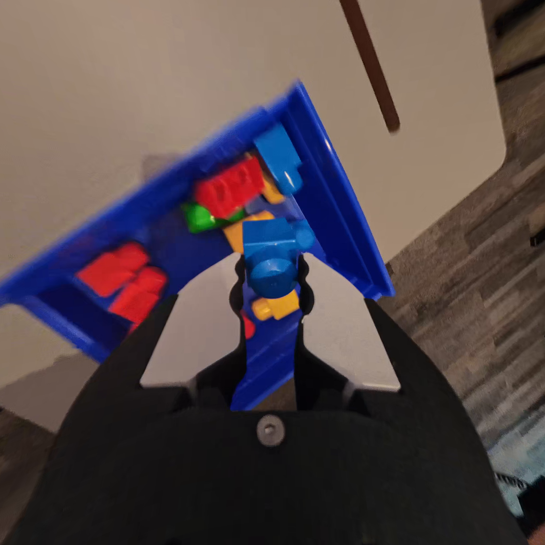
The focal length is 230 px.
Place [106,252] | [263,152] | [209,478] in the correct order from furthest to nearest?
1. [106,252]
2. [263,152]
3. [209,478]

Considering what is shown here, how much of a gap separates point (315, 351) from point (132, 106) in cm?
28.1

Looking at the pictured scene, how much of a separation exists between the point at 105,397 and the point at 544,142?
227.3cm

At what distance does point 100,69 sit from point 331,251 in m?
0.297

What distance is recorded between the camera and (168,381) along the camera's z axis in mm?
62

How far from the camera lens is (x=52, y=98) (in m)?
0.204

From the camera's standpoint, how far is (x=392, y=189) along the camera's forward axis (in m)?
0.327

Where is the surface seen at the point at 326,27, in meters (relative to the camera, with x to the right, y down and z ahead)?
(0.059, -0.266, 0.248)

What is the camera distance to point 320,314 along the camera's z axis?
8.5 centimetres

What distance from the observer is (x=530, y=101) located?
4.139ft

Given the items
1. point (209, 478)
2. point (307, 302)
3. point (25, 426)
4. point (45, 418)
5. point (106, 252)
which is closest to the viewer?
point (209, 478)

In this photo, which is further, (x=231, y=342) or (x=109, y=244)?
(x=109, y=244)

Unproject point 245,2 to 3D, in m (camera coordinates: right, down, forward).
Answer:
(-0.027, -0.263, 0.223)

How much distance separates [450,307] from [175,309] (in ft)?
6.273

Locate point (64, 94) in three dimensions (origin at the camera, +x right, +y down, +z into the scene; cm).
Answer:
(-18.7, -16.0, 20.6)

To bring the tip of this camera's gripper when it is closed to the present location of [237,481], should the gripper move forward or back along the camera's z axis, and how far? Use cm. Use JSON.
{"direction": "back", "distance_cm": 10.2}

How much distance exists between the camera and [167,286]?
276 millimetres

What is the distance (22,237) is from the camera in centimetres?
22.5

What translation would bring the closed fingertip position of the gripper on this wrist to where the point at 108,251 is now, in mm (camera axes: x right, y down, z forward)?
(-165, -12, 85)

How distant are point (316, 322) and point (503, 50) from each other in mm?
1872

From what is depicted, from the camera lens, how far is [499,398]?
79.31 inches

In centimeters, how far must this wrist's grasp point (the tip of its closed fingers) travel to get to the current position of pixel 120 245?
18.3

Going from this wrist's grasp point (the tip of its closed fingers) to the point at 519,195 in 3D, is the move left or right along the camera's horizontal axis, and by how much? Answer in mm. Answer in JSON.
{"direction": "right", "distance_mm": 1550}

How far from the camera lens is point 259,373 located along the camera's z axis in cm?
26.0

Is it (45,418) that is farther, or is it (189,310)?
(45,418)

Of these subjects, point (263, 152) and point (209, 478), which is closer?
point (209, 478)

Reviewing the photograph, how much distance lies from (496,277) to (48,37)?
2.232m
